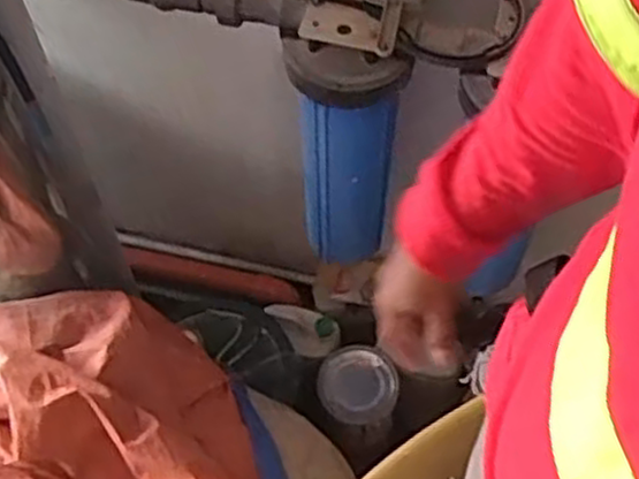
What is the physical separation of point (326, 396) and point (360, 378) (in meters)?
0.085

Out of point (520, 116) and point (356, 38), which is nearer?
point (520, 116)

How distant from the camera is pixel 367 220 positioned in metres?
1.430

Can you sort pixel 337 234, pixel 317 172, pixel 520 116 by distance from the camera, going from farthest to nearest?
pixel 337 234
pixel 317 172
pixel 520 116

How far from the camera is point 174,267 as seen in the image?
1.939 meters

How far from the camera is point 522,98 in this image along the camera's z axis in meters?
0.503

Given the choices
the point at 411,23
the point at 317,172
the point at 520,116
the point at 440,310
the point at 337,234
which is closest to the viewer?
the point at 520,116

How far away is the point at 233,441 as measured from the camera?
136.8 centimetres

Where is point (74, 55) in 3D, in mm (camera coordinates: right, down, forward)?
(-402, -302, 1407)

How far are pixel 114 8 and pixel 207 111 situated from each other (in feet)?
0.950

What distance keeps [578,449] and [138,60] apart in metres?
1.249

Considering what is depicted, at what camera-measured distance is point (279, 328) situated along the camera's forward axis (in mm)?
1708

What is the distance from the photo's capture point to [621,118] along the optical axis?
18.04 inches

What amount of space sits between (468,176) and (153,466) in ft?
2.502

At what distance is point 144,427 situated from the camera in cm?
117.7

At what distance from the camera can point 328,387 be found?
174.3 centimetres

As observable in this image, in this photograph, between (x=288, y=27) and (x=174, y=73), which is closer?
(x=288, y=27)

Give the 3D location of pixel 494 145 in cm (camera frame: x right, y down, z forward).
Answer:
(11.2, -6.0, 53.7)

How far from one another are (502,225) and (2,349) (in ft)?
2.940

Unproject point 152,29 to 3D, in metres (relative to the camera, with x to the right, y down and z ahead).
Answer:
(-0.271, -0.342, 1.387)

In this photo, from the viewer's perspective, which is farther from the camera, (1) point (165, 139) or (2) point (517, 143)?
(1) point (165, 139)

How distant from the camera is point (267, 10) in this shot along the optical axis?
111.6cm

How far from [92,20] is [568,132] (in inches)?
40.50
